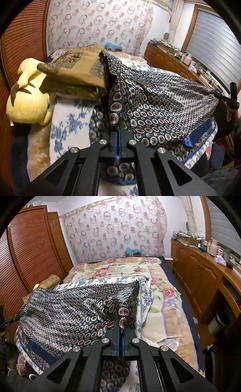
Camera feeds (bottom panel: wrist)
- which is deeper the spot at pixel 128,235 or the bed at pixel 165,301
= spot at pixel 128,235
- Between the bed at pixel 165,301 and the spot at pixel 160,333, how far is it? Report lengths in centimetres.
= 24.9
- quick q: the spot at pixel 146,274 farther from cam than the spot at pixel 76,229?
= nope
- For my depth test, please say which of the spot at pixel 182,255 and the spot at pixel 110,350 is the farther object.
= spot at pixel 182,255
- Estimate the camera's range to the spot at pixel 109,251. Report lengths in centimetres.
= 197.7
